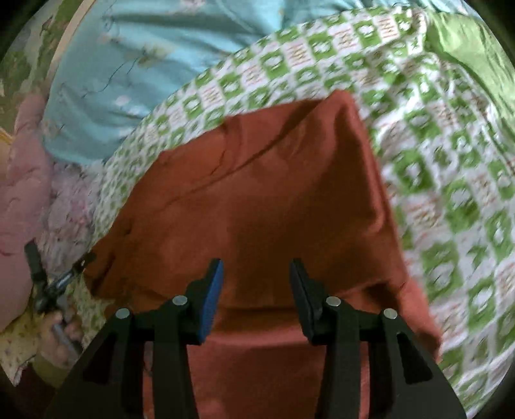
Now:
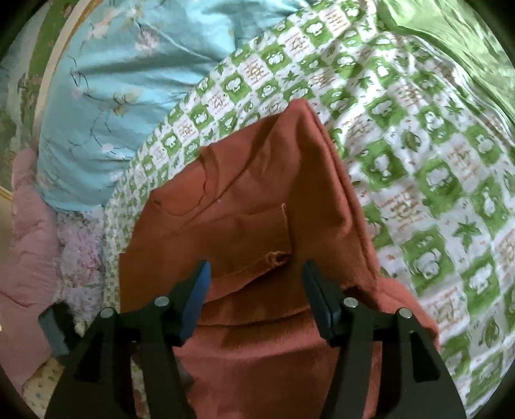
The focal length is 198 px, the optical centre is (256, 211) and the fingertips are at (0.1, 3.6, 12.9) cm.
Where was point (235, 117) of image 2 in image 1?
[268, 94]
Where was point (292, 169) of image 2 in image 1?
[325, 157]
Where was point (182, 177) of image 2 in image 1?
[198, 142]
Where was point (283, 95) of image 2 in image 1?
[323, 83]
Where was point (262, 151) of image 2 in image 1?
[294, 133]
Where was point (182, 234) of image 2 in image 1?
[189, 202]
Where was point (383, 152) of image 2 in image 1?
[416, 162]
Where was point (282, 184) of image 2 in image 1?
[312, 169]
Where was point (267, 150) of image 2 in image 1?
[301, 133]
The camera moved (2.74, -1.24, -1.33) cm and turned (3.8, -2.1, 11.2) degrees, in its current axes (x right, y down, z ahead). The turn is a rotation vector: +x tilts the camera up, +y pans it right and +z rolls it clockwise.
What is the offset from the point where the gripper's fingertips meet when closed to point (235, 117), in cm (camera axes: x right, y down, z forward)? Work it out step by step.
Same point in image 1: (268, 94)
Lens distortion: large, but it mostly cancels out here
Without the rotation = (268, 94) rotated by (-3.8, 2.1, -11.2) degrees = (254, 110)
Shift in x = 254 - 235 = 19 px
Pixels from centre = 254 - 256 = -2 px
Depth = (focal length · move right - pixels from centre · move ahead) / shift = (198 · 2.74 - (-2) · (-1.33)) / 19 = (542.52 - 2.66) / 19 = 539.86 / 19 = 28.4 cm
Right of the camera ≈ -3.3 cm
Down from the camera ≈ -14.8 cm
From the fingertips = (right, down, depth) - fingertips = (-3.3, -14.8, 28.4) - (0.1, 3.6, 12.9) = (-3.4, -18.4, 15.5) cm
Is that point where the fingertips would close? no
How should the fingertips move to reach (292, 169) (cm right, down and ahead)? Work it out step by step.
Same point in image 1: (325, 157)
Lens distortion: too large to triangulate
Estimated depth ≈ 19.5 cm
Right of the camera ≈ 3.6 cm
Down from the camera ≈ -4.3 cm
From the fingertips = (right, down, depth) - fingertips = (3.6, -4.3, 19.5) - (0.1, 3.6, 12.9) = (3.5, -7.9, 6.6) cm
Is that point where the fingertips would close? no
